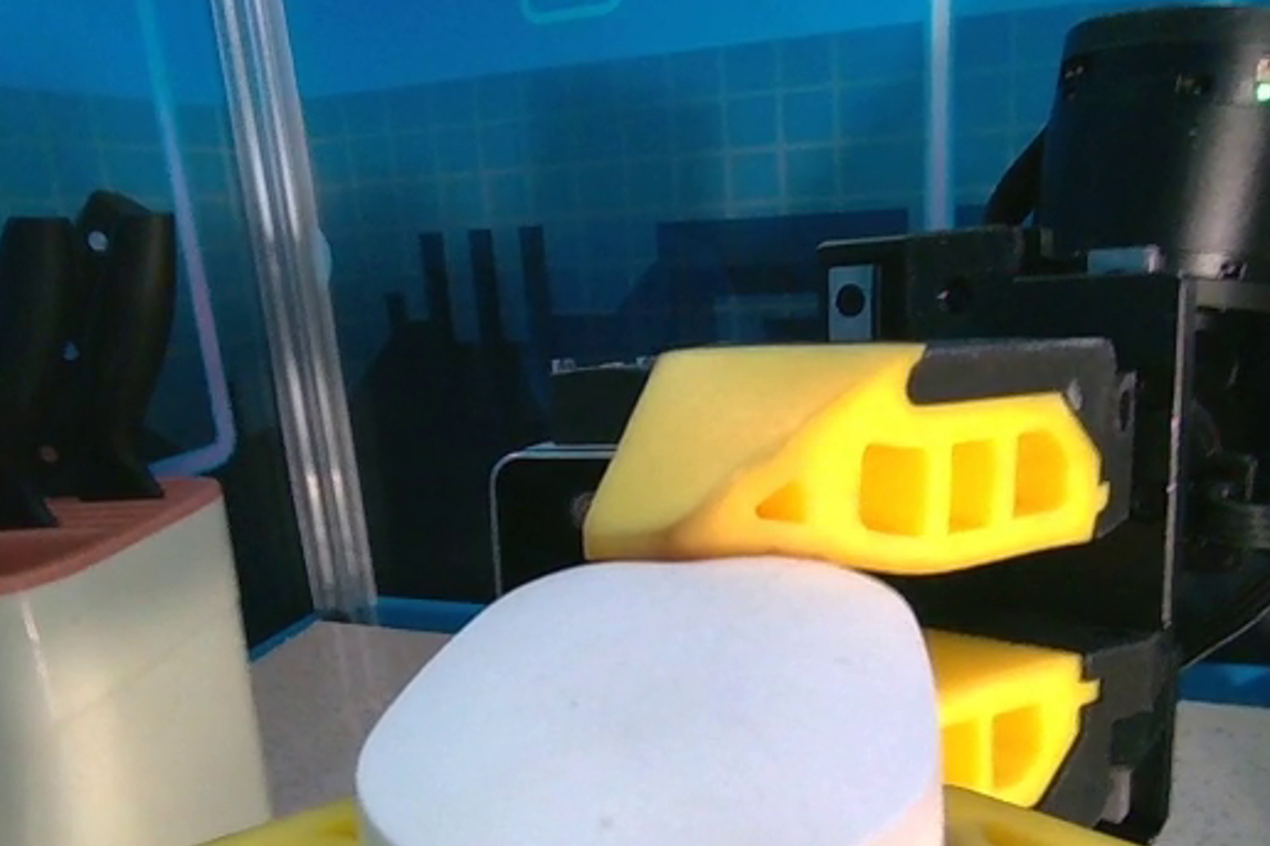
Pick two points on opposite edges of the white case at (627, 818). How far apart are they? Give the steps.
Physical span ≈ 3.6 cm
Endpoints: (361, 818), (943, 818)
Apparent span = 943 - 361 = 582 px
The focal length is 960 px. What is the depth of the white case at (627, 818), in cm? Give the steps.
Depth = focal length * physical span / apparent span = 960 * 3.6 / 582 = 5.9 cm
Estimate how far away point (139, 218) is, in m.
0.36
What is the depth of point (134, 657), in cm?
34.8
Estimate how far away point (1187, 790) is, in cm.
48.5
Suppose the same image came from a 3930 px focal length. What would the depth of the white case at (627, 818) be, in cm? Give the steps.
Depth = focal length * physical span / apparent span = 3930 * 3.6 / 582 = 24.3 cm
